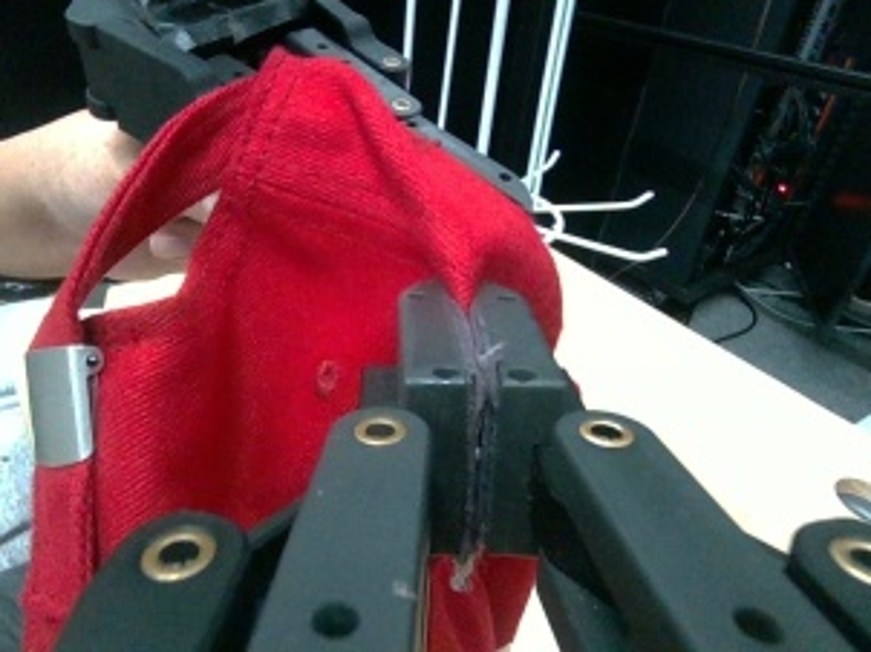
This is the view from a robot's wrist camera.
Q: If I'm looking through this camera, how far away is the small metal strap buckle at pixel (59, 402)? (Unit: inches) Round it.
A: 4 inches
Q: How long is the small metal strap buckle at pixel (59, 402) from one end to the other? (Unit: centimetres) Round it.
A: 2 centimetres
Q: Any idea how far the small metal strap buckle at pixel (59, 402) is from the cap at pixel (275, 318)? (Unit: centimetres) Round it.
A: 4 centimetres
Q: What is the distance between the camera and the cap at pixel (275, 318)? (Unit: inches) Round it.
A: 5 inches
